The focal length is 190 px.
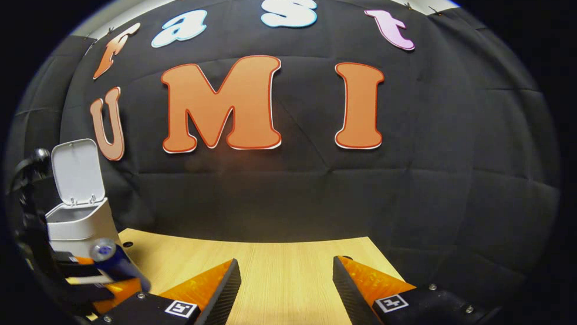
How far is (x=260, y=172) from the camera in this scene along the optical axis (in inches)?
21.10

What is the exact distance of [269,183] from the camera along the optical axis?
1.794 ft

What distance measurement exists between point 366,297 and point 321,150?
48.2 centimetres

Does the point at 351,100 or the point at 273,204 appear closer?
the point at 351,100

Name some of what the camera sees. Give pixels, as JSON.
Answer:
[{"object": "can", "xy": [114, 260]}]

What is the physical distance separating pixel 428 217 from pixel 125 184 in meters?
1.22

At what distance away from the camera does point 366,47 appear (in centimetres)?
47.9

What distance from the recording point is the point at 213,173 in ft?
1.72

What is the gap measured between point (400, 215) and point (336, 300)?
0.45 m

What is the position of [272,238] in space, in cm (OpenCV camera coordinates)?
(-5.3, 30.1, 60.3)

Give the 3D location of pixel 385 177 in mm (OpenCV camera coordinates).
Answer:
(329, 49, 574)

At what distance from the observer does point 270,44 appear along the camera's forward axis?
457mm

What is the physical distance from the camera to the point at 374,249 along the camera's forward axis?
551mm

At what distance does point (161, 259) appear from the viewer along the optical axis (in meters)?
0.43

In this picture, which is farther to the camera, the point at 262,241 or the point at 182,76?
the point at 262,241

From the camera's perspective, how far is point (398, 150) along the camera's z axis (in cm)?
55.7

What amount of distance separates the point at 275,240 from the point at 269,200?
0.19 m
